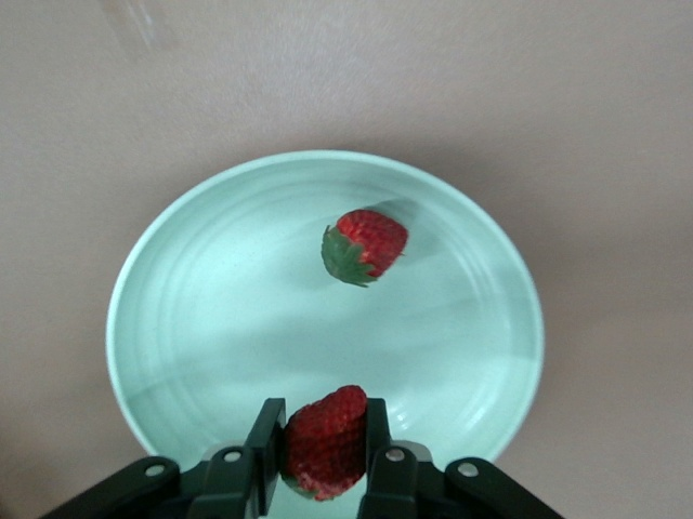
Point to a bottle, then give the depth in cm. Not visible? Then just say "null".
null
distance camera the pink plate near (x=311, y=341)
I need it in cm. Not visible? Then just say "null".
null
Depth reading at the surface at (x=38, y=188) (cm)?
Around 18.7 centimetres
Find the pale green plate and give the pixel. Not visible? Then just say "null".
(x=217, y=324)
